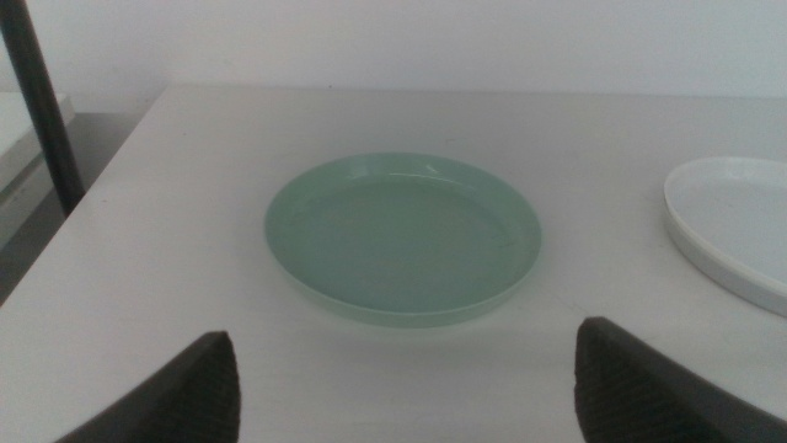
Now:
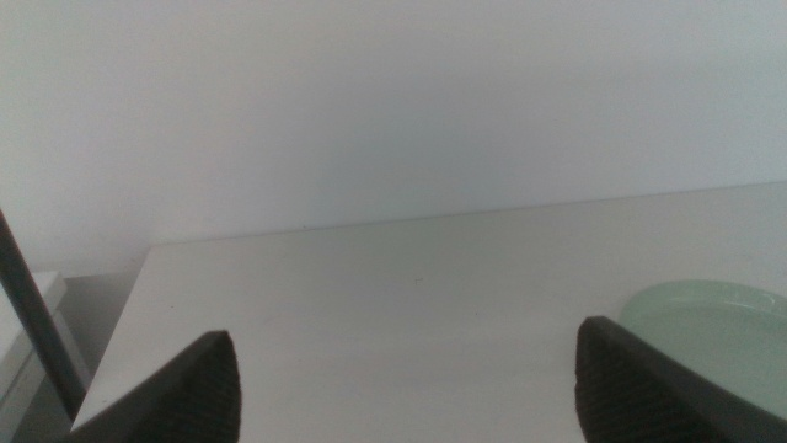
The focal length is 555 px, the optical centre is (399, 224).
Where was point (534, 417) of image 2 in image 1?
[561, 250]
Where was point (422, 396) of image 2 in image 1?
[441, 222]
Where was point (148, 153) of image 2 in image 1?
out of view
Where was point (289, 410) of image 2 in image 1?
[297, 221]
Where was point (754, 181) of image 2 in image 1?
out of view
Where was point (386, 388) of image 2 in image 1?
[402, 212]
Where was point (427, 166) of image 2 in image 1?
[462, 20]
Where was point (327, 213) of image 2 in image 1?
[349, 65]
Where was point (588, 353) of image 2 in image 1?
on the gripper
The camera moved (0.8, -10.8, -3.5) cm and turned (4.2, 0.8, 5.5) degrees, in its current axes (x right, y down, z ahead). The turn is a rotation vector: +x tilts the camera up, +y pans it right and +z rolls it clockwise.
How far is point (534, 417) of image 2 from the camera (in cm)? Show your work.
Same point in image 1: (561, 250)
Lens distortion: small
Corrected for the turn = (561, 250) rotated by (-4.2, -0.8, -5.5) degrees = (557, 275)
Shift in y = 275 - 417 = -142 px
Pixels from centre = 275 - 224 = 51 px
Depth = (focal length · move down - pixels from centre · move ahead) / shift = (555 · (-10.8) - 51 · (-3.5)) / (-142) = (-5994 - (-178.5)) / (-142) = -5815.5 / (-142) = 41.0 cm
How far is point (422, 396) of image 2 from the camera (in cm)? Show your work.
Same point in image 1: (441, 222)
Lens distortion: small
Corrected for the turn = (441, 222) rotated by (-4.2, -0.8, -5.5) degrees = (435, 259)
Shift in y = 259 - 396 = -137 px
Pixels from centre = 259 - 224 = 35 px
Depth = (focal length · move down - pixels from centre · move ahead) / shift = (555 · (-10.8) - 35 · (-3.5)) / (-137) = (-5994 - (-122.5)) / (-137) = -5871.5 / (-137) = 42.9 cm
